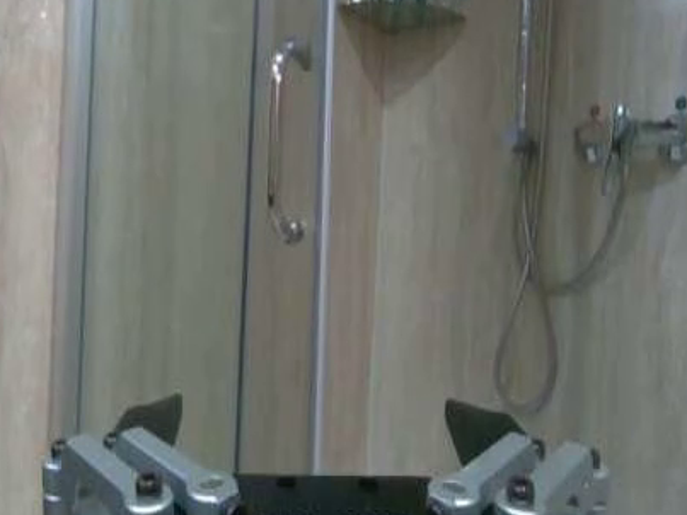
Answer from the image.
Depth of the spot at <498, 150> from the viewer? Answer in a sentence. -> The camera sees the spot at <498, 150> at a depth of 128.7 cm.
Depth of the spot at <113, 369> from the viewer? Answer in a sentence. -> The camera sees the spot at <113, 369> at a depth of 76.4 cm.
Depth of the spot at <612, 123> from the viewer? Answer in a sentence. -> The camera sees the spot at <612, 123> at a depth of 112.7 cm.
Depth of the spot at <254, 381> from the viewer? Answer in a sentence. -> The camera sees the spot at <254, 381> at a depth of 59.4 cm.
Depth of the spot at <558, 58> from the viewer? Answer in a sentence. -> The camera sees the spot at <558, 58> at a depth of 121.4 cm.
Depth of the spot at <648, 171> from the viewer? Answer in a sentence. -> The camera sees the spot at <648, 171> at a depth of 112.6 cm.
